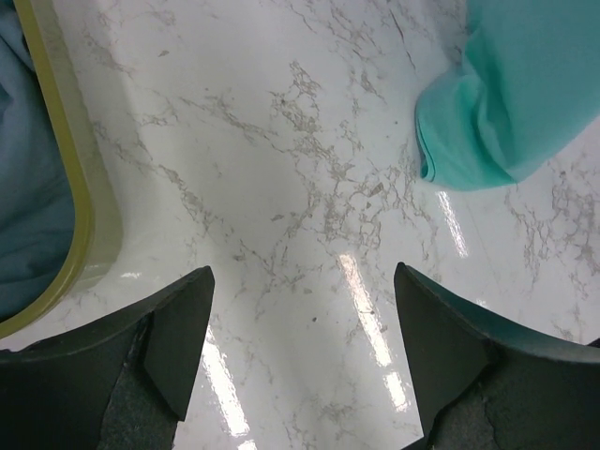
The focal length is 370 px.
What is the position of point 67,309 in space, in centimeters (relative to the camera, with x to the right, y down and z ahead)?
(-24.5, 8.6, 37.5)

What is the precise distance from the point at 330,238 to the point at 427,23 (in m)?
0.32

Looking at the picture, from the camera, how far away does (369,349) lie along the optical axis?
435 millimetres

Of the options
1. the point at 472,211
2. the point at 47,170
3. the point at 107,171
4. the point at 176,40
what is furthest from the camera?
the point at 472,211

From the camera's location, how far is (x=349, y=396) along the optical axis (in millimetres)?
425

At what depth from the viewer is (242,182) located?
42.2cm

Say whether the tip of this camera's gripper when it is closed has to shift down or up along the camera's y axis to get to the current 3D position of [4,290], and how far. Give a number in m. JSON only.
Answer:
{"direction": "down", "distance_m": 0.030}

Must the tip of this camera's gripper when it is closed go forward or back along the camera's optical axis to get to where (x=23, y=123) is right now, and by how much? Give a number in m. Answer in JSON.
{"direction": "forward", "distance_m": 0.097}

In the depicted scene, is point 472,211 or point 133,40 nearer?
point 133,40

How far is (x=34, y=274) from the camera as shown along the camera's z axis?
0.980 ft

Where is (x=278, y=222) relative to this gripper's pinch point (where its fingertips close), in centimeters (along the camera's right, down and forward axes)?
(-2.9, -2.3, 27.7)

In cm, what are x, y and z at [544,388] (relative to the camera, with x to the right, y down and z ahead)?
(3.7, 2.5, 5.6)

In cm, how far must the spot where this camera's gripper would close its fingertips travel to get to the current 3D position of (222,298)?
27.9

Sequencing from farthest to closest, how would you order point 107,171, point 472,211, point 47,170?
point 472,211 > point 107,171 > point 47,170

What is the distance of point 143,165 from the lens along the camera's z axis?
0.40 metres

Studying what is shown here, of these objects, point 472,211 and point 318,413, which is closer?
point 318,413

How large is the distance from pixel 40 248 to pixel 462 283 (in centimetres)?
45.8

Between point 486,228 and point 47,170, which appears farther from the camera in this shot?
point 486,228

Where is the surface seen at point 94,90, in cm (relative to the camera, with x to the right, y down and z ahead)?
(-23.1, -14.9, 39.9)

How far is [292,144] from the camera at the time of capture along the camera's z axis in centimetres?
43.8

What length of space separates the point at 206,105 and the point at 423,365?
38.9 centimetres

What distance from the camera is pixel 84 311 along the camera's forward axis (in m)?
0.38

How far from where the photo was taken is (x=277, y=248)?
42.4 cm

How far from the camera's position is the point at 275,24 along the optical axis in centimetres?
44.7

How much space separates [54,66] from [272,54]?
0.24 meters

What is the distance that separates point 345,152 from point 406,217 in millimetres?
111
